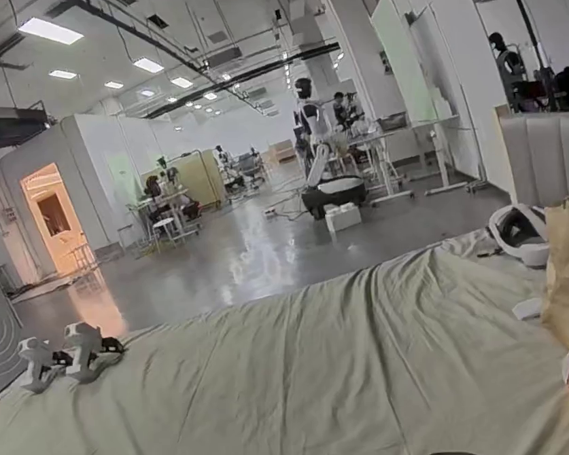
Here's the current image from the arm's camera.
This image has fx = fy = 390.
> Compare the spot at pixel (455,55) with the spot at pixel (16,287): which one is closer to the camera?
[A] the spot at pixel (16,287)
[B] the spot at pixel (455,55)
B
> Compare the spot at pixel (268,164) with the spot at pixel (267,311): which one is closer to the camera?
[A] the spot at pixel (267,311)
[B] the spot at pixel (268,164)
A
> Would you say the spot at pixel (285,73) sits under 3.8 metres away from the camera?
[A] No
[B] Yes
A
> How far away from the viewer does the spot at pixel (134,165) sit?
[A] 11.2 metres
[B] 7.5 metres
B
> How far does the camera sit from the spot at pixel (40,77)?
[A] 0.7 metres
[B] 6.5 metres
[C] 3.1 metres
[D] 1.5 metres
B
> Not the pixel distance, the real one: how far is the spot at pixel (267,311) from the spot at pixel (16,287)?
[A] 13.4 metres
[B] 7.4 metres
B
